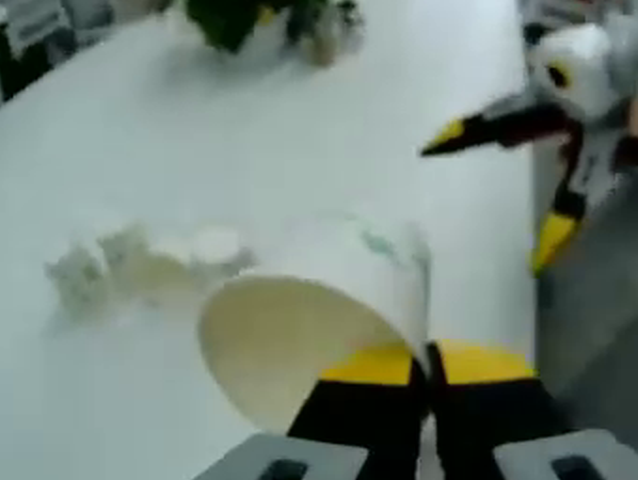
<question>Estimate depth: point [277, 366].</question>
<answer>115 millimeters.</answer>
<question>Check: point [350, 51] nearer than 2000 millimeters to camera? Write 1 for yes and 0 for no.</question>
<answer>1</answer>
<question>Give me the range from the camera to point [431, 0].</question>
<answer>1166 millimeters.</answer>
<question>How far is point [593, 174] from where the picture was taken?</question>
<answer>247 millimeters.</answer>
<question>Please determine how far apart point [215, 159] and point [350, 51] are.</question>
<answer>431 millimeters.</answer>
